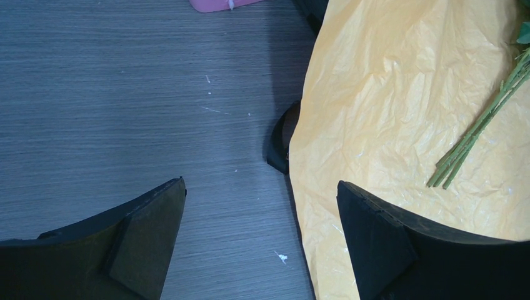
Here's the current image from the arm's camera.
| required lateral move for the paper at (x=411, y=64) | Right. |
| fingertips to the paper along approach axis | 8.8 inches. |
